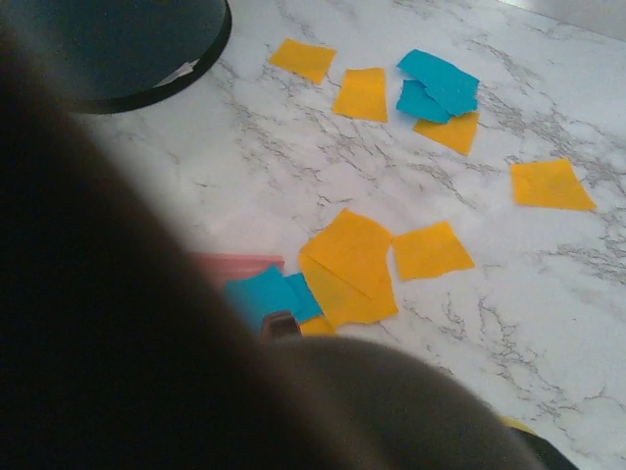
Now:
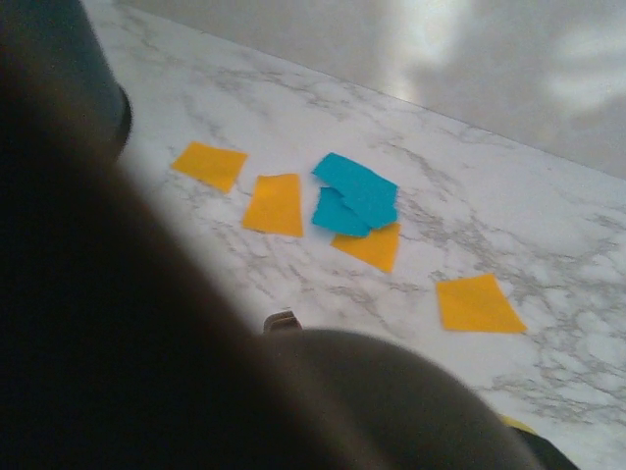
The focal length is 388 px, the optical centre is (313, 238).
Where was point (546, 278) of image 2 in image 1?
[622, 165]
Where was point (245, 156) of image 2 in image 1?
[334, 52]
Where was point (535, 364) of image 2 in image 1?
[601, 237]
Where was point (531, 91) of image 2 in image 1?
out of view
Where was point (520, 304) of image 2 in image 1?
[593, 187]
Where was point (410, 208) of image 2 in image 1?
[490, 100]
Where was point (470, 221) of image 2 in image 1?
[550, 113]
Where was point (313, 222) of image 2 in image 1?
[397, 108]
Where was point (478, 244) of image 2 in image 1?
[555, 134]
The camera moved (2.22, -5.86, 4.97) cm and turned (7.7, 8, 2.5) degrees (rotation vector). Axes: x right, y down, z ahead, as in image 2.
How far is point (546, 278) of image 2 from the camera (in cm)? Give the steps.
Same point in image 1: (622, 165)
Lens distortion: small
With the camera's turn undone = (622, 165) rotated by (-7.7, -8, -2.5) degrees = (536, 211)
Disparity in y = 211 - 278 = -67 px
Pixels from centre = 211 - 238 = -27 px
Depth = (focal length * move down - pixels from centre * move ahead) / disparity = (388 * (-5.86) - (-27) * 4.97) / (-67) = (-2273.68 - (-134.19)) / (-67) = -2139.49 / (-67) = 31.9 cm
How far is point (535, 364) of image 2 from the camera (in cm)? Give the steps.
Same point in image 1: (601, 237)
Lens distortion: small
With the camera's turn undone = (601, 237) rotated by (-7.7, -8, -2.5) degrees = (527, 277)
Disparity in y = 277 - 364 = -87 px
Pixels from centre = 277 - 238 = 39 px
Depth = (focal length * move down - pixels from centre * move ahead) / disparity = (388 * (-5.86) - 39 * 4.97) / (-87) = (-2273.68 - 193.83) / (-87) = -2467.51 / (-87) = 28.4 cm
